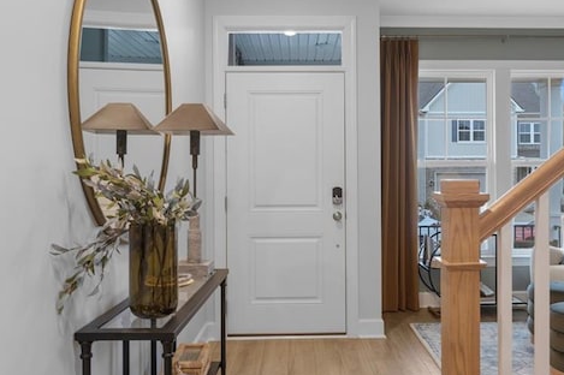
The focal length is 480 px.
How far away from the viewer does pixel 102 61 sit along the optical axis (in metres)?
1.73

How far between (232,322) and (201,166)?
1229mm

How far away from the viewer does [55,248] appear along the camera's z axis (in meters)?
1.35

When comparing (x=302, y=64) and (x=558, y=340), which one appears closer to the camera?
(x=558, y=340)

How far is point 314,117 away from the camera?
146 inches

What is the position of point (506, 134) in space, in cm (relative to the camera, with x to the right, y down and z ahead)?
(216, -52, 452)

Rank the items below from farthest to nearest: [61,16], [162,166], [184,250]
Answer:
[184,250]
[162,166]
[61,16]

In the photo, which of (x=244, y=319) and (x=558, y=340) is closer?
(x=558, y=340)

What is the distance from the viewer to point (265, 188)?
375cm

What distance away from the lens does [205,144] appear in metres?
3.59

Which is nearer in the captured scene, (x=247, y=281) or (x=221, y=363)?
(x=221, y=363)

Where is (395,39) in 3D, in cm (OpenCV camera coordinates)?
(104, -137, 439)

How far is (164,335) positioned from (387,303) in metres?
3.23

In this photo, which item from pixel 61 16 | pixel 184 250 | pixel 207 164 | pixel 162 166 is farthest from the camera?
pixel 207 164

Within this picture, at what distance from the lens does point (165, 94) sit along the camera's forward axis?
2.46 m

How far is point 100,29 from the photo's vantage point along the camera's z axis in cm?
172

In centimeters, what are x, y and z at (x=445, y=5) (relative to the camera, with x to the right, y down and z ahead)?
(144, -160, 416)

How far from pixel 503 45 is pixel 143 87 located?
3.72 metres

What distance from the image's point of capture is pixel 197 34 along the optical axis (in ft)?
11.4

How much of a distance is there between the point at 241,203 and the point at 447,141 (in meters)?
2.20

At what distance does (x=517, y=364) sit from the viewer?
303cm

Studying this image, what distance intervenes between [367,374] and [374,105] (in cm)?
193

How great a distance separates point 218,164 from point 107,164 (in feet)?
7.32
